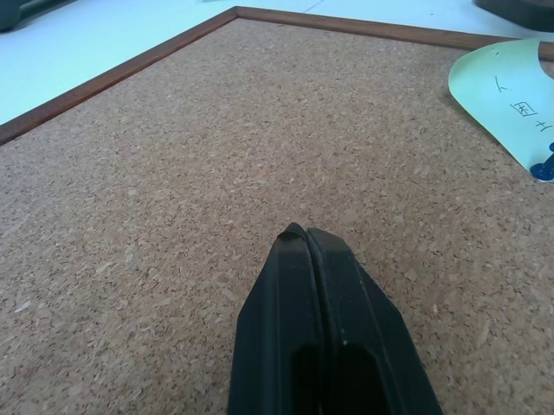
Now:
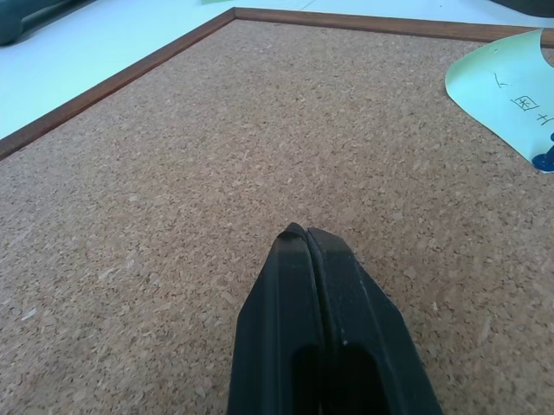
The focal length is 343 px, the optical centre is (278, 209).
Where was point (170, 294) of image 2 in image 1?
[170, 289]
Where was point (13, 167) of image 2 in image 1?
[8, 156]
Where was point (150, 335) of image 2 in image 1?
[148, 331]
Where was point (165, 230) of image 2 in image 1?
[165, 225]
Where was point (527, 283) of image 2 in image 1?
[525, 288]
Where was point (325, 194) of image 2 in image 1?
[327, 194]
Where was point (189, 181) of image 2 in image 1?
[189, 177]
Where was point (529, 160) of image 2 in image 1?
[527, 169]
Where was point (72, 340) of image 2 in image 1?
[68, 333]
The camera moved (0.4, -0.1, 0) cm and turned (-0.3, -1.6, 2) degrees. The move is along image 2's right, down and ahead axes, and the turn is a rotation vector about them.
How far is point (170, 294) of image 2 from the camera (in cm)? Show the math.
Same point in image 1: (170, 289)
Lens distortion: small
With the camera's turn undone = (170, 289) rotated by (0.3, 1.6, -2) degrees = (183, 290)
Parallax in x = 183 - 170 = 13 px
Pixels from centre = 183 - 278 = -95 px
Depth = (focal length × move right - pixels from centre × move ahead) / parallax = (343 × 0.4 - (-95) × 0) / 13 = (137.2 - 0) / 13 = 137.2 / 13 = 10.6 cm
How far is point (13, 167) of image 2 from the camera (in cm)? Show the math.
Same point in image 1: (8, 156)
Lens distortion: too large to triangulate
Depth ≈ 17.1 cm
